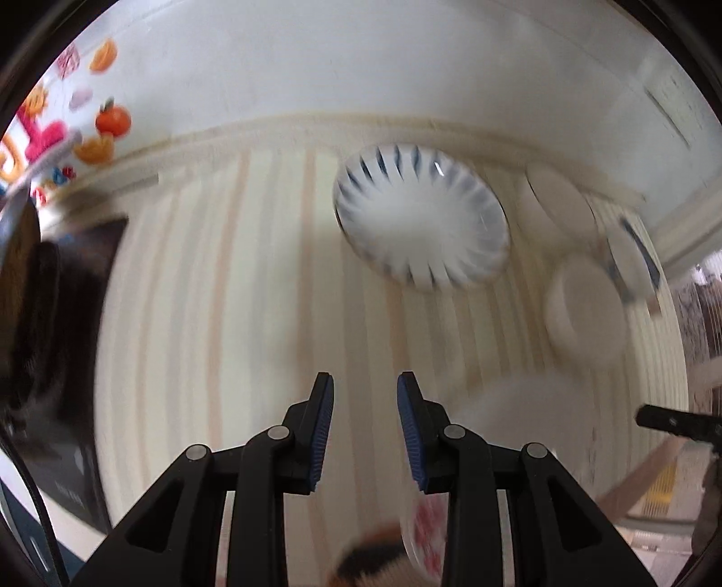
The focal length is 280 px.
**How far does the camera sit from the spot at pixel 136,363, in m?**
Roughly 0.201 m

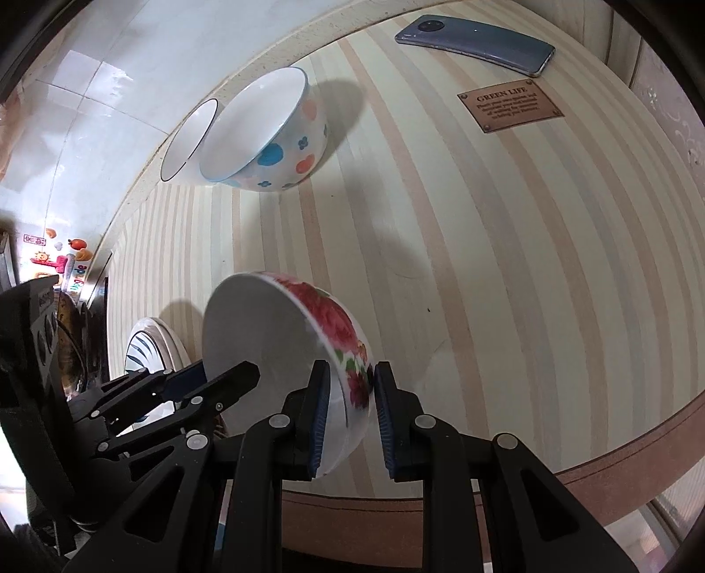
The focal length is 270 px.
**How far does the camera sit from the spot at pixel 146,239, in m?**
Roughly 0.357 m

